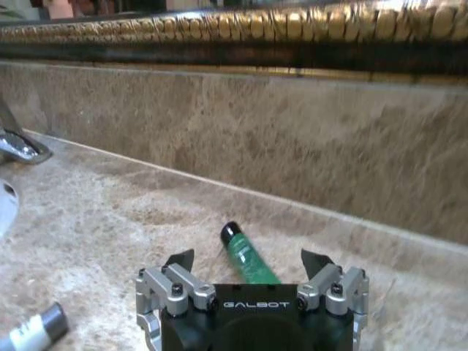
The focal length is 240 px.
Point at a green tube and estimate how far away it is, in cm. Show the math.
Location: (244, 256)
Edges: (235, 266), (256, 251)
Size in the image = √((256 - 235)² + (266 - 251)²) = 26 px
Real size ≈ 2.5 cm
Distance = focal length · real size / size in the image = 240 · 2.5 / 26 = 23.1 cm
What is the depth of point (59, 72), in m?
0.45
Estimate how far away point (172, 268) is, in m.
0.14
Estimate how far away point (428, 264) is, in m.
0.24
